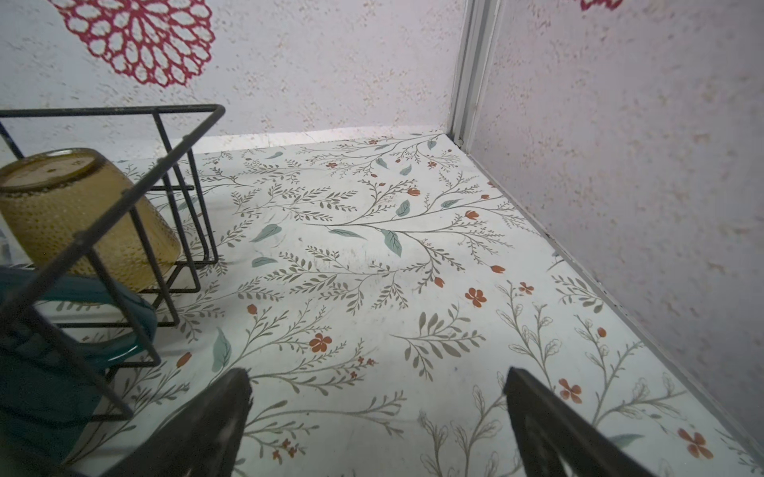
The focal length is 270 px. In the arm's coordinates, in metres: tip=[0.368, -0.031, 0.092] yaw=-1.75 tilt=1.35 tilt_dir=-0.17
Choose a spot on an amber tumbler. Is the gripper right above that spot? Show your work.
Amber tumbler: at (70, 194)
Going straight down, the gripper lands at: (379, 453)
Error right in the image: about -0.178 m
Error up in the image: about 0.093 m
Image right, in the arm's axes = (cos(yaw), sin(yaw)) = (cos(-1.75), sin(-1.75)) = (-0.178, -0.984)
Image up, in the arm's axes = (-sin(yaw), cos(yaw)) = (0.984, -0.178)
Move = error right * image right + error up * image up = -0.178 * (-0.178, -0.984) + 0.093 * (0.984, -0.178) = (0.123, 0.159) m
Target = tip + move = (0.368, -0.031) + (0.123, 0.159) = (0.491, 0.128) m
Distance to move = sqrt(0.123^2 + 0.159^2) = 0.201 m
Lined up (within 0.02 m)? 0.201 >= 0.02, so no
